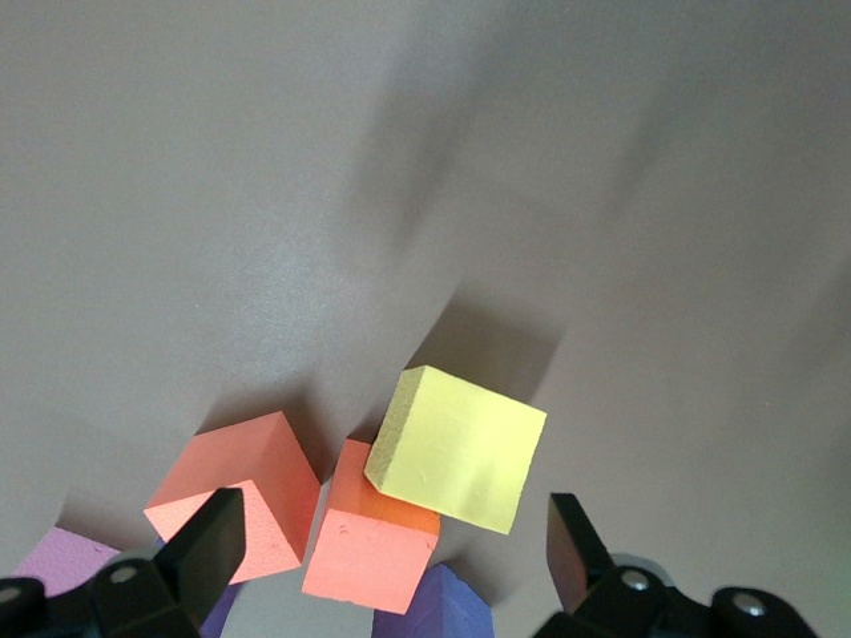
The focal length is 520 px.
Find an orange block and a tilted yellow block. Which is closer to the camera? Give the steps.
Orange block: at (372, 545), depth ≈ 26.6 cm
Tilted yellow block: at (459, 451), depth ≈ 23.5 cm
Comparison: 23.5 < 26.6
Answer: tilted yellow block
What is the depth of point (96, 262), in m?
0.269
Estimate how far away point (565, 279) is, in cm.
27.4
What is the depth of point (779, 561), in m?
0.348
